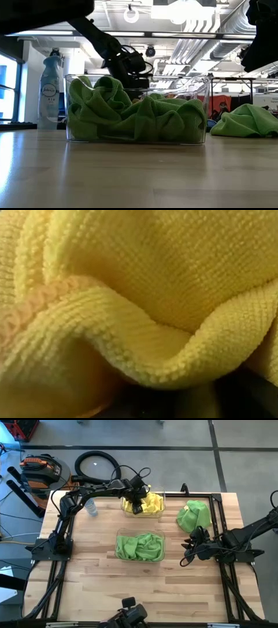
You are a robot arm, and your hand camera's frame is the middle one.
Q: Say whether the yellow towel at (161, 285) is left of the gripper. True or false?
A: True
